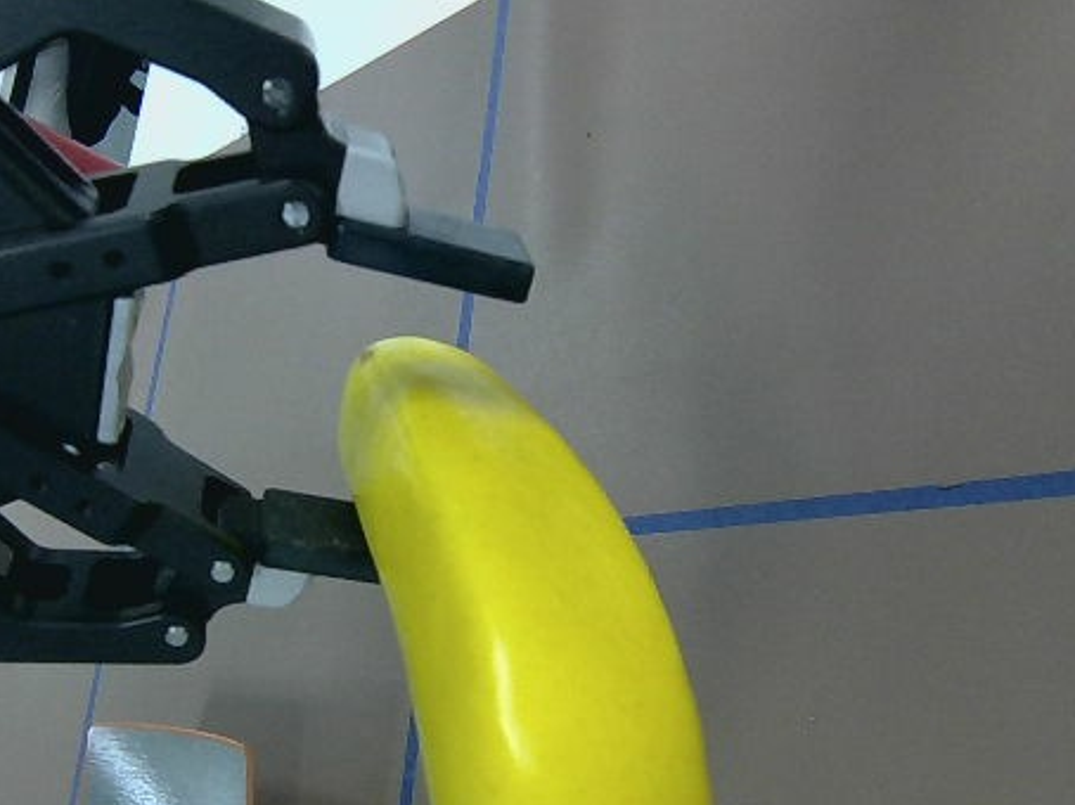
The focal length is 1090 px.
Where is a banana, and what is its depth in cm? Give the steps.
Location: (550, 683)
Endpoints: (422, 734), (689, 693)
Apparent span = √((689 - 422)² + (734 - 693)²) = 270 px
True span ≈ 3.9 cm
Depth = focal length · true span / apparent span = 1090 · 3.9 / 270 = 15.7 cm
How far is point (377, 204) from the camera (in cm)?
18.9
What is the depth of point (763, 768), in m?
0.481
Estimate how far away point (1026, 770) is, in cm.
40.7
